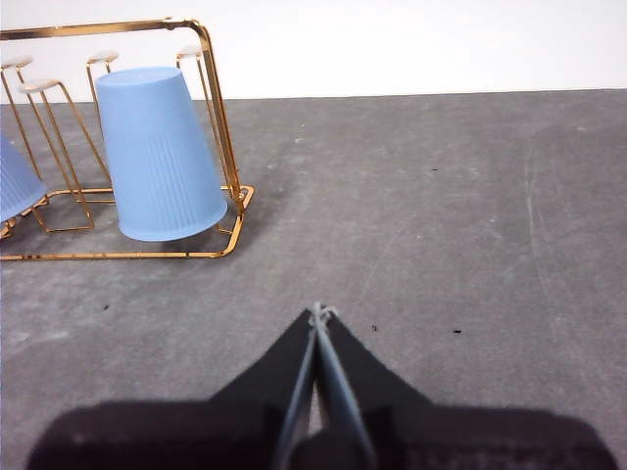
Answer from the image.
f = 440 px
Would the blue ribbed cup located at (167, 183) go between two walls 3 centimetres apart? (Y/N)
N
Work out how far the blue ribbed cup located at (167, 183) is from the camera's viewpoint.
30.6 centimetres from the camera.
